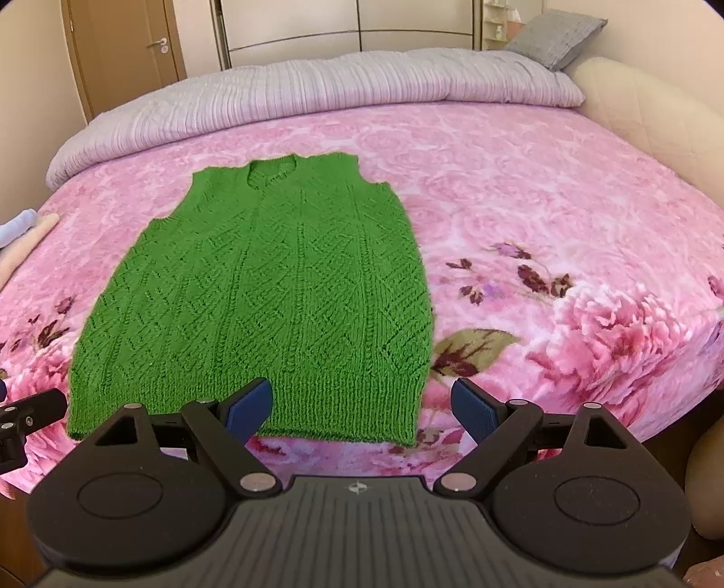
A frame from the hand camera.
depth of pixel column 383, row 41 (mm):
1341
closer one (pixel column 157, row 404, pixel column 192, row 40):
pixel column 157, row 404
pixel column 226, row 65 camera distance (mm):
1277
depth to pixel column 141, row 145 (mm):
792
